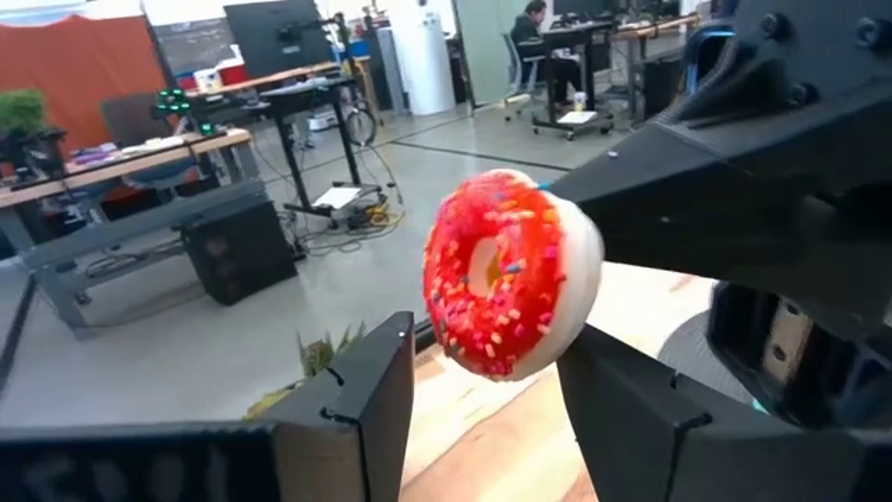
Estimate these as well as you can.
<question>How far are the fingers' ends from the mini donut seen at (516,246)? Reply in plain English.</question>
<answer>Right now, the mini donut seen at (516,246) is 3.1 centimetres from the gripper tips.</answer>
